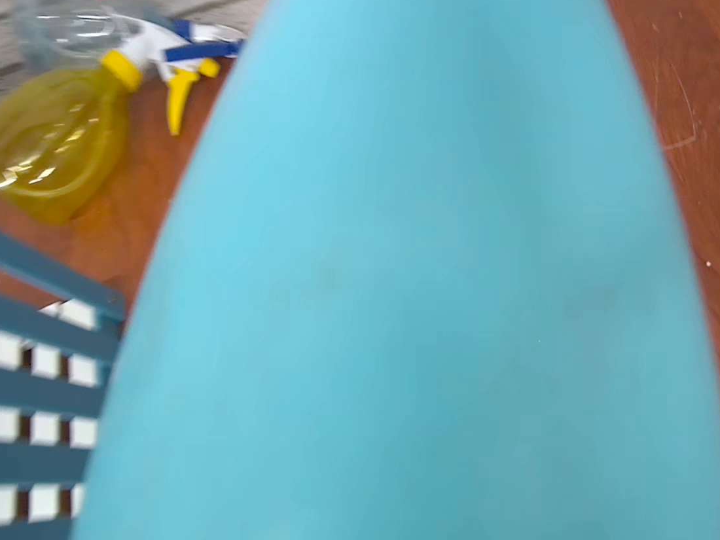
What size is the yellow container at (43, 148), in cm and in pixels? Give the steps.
Actual size ≈ 12.6 cm
Edges: (10, 201), (95, 68)
Size in the image = √((95 − 10)² + (201 − 68)²) = 158 px
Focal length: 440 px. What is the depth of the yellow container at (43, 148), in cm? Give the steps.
Distance = focal length × actual size / size in the image = 440 × 12.6 / 158 = 35.1 cm
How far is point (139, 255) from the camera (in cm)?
37.5
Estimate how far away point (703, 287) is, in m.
0.282
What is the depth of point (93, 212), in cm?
40.2
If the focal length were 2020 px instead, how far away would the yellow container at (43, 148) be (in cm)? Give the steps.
Distance = focal length × actual size / size in the image = 2020 × 12.6 / 158 = 161.1 cm
